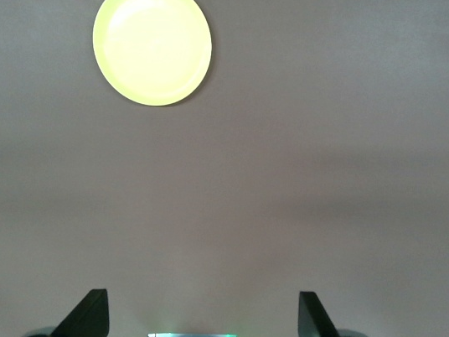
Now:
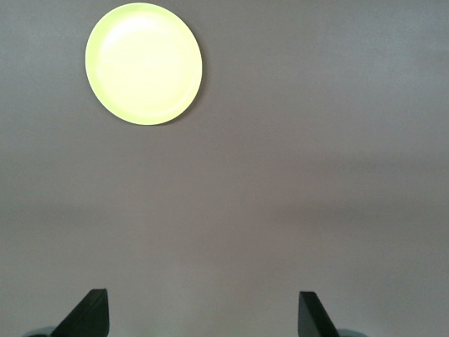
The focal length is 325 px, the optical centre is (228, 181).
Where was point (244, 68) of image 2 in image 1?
[253, 49]
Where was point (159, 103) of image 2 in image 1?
[167, 83]
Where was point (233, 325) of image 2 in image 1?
[235, 309]
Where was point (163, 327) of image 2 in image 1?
[166, 309]
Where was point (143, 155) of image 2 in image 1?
[150, 136]
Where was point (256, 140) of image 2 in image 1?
[264, 123]
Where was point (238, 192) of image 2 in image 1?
[244, 176]
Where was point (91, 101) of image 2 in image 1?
[98, 80]
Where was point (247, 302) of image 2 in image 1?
[250, 286]
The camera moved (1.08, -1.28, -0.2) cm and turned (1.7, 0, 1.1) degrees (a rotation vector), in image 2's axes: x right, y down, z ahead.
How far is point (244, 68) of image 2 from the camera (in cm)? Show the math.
Same point in image 1: (253, 49)
Lens distortion: small
With the camera's turn undone = (253, 49) rotated by (-1.7, 0, -1.1) degrees = (250, 60)
Disparity in y = 60 - 68 = -8 px, too small to triangulate
Depth ≈ 53.6 cm
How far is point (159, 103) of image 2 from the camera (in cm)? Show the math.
Same point in image 1: (167, 83)
Lens distortion: small
With the camera's turn undone = (167, 83) rotated by (-1.7, 0, -1.1) degrees = (166, 95)
Disparity in y = 95 - 103 = -8 px, too small to triangulate
Depth ≈ 54.4 cm
